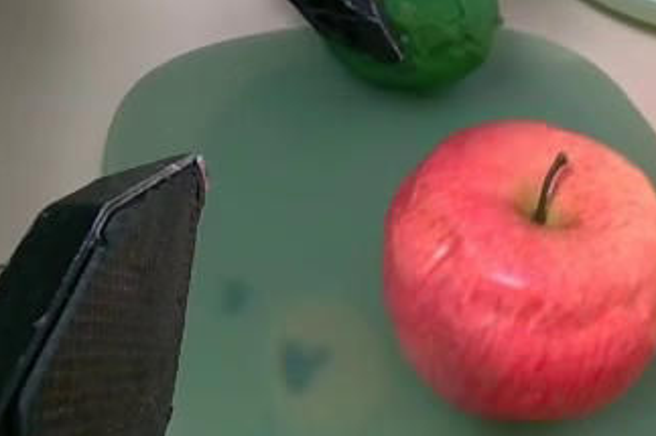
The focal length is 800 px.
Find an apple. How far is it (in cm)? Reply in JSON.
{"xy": [531, 268], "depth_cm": 18.1}
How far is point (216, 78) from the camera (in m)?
0.310
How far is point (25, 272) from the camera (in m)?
0.066
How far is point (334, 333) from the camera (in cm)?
23.4
